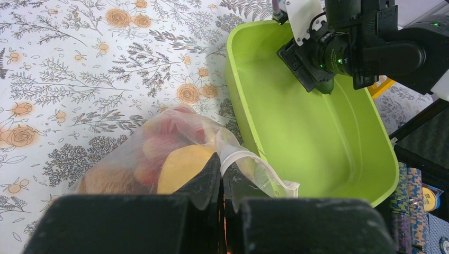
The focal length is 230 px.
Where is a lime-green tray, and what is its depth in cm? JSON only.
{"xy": [314, 132], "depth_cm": 47.0}
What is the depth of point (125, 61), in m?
0.377
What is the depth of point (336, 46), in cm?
30.2
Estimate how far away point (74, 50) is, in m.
0.354
